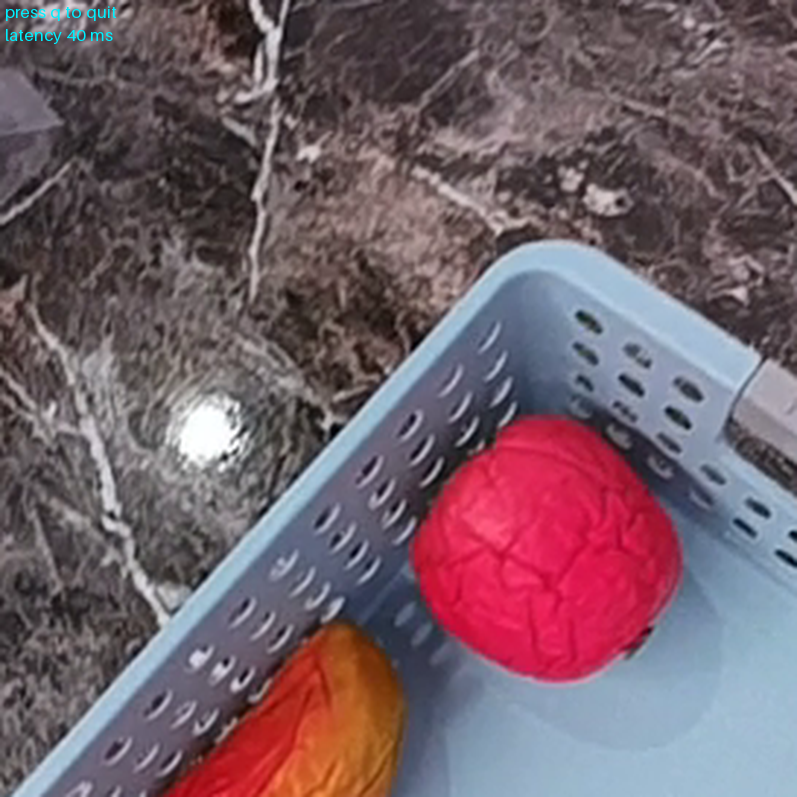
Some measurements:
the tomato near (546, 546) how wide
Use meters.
0.062
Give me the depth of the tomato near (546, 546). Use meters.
0.228
